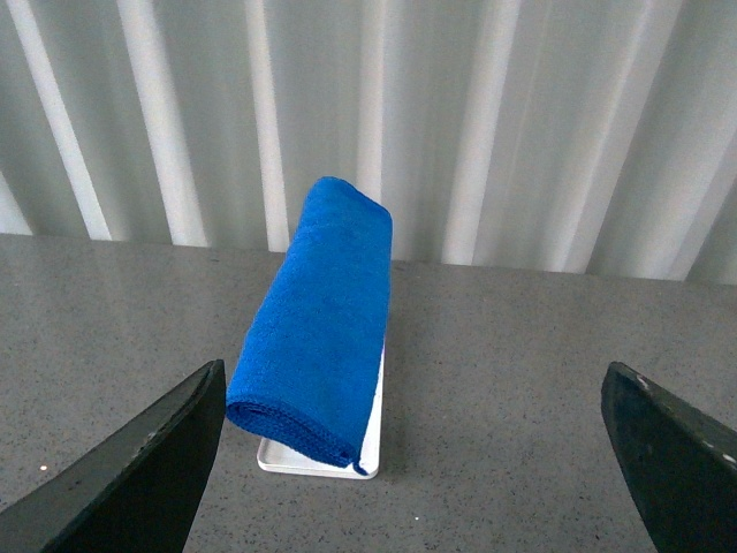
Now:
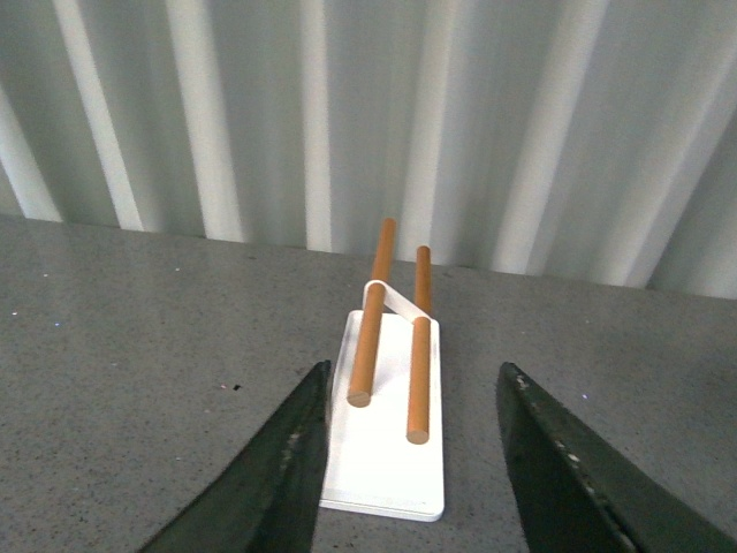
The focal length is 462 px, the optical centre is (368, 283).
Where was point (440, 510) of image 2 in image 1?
[375, 470]
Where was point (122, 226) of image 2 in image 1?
[91, 236]
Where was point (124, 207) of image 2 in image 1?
[92, 218]
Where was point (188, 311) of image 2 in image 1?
[152, 310]
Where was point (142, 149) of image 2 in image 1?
[106, 162]
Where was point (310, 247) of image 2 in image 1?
[271, 248]
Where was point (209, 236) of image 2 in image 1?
[175, 242]
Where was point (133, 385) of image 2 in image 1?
[99, 377]
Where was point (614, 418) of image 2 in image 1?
[541, 386]
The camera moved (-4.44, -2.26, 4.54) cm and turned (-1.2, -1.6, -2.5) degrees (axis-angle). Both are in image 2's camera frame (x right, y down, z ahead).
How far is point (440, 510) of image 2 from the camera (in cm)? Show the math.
Same point in image 1: (375, 470)
Lens distortion: small
With the camera's turn undone = (375, 470) rotated by (1.2, 1.6, 2.5) degrees = (380, 459)
Disparity in x = 380 − 440 = -60 px
Pixels from centre = 380 − 368 = 12 px
Depth = (focal length × move right − pixels from centre × move ahead) ÷ disparity = (462 × (-4.44) − 12 × 4.54) ÷ (-60) = (-2051.28 − 54.48) ÷ (-60) = -2105.76 ÷ (-60) = 35.1 cm
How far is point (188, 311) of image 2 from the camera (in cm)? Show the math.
Same point in image 1: (152, 310)
Lens distortion: small
With the camera's turn undone = (152, 310) rotated by (1.2, 1.6, 2.5) degrees = (167, 291)
Disparity in x = 167 − 188 = -21 px
Pixels from centre = 167 − 368 = -201 px
Depth = (focal length × move right − pixels from centre × move ahead) ÷ disparity = (462 × (-4.44) − (-201) × 4.54) ÷ (-21) = (-2051.28 − (-912.54)) ÷ (-21) = -1138.74 ÷ (-21) = 54.2 cm
